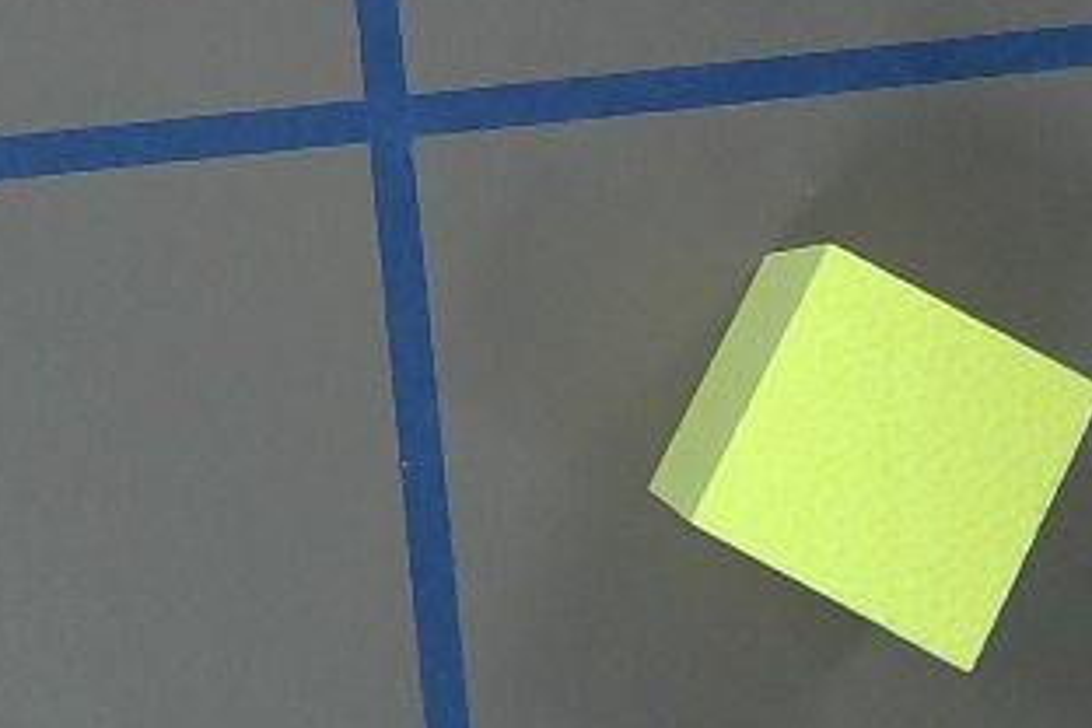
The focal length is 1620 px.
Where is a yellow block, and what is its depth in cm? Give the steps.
Location: (880, 453)
Opposite edges: (712, 359), (1037, 531)
Apparent size = sqrt((1037 - 712)^2 + (531 - 359)^2) = 368 px
Real size: about 7.5 cm
Depth = focal length * real size / apparent size = 1620 * 7.5 / 368 = 33.0 cm
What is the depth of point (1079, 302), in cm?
37.8
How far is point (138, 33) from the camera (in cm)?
37.5
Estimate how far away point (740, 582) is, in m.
0.37
